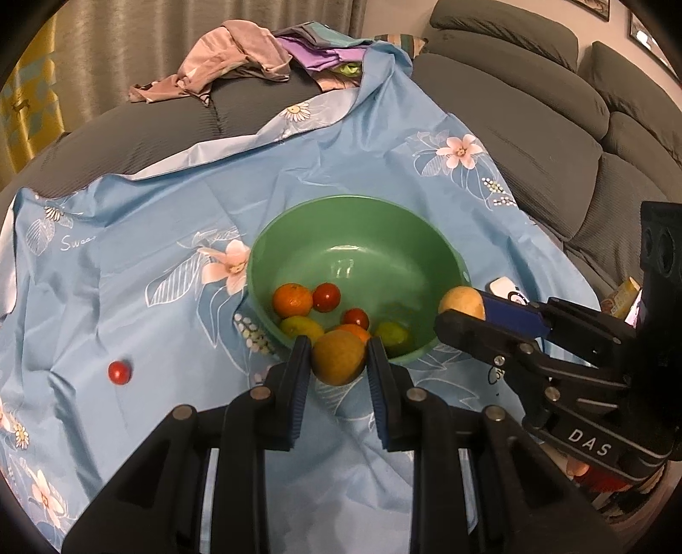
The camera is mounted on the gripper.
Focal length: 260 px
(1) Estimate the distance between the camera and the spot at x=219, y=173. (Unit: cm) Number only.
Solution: 45.1
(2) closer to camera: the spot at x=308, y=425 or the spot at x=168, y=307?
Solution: spot at x=308, y=425
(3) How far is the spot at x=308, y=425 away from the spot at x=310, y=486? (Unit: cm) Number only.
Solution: 5.2
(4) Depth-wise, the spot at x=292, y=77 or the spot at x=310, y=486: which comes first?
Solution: spot at x=310, y=486
